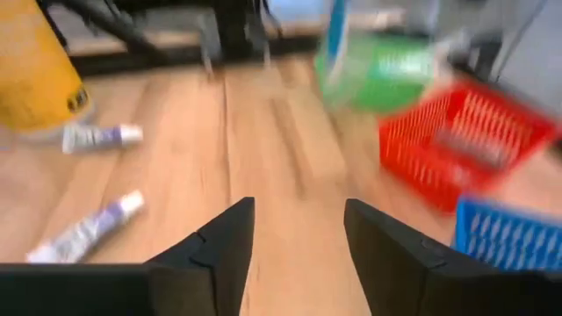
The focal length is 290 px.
Operator: Is the tool tip closer to the blue basket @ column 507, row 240 or the tube @ column 63, row 250? Tell me briefly.
Robot: The answer is the blue basket.
Operator: What is the projected distance from the fingertips to the cap @ column 132, row 202 along the approach direction? I need it in inches. Tell me briefly.
Robot: The cap @ column 132, row 202 is 6.0 inches ahead.
Operator: hmm, the cap @ column 132, row 202... left of my hand or right? Tell me briefly.
Robot: left
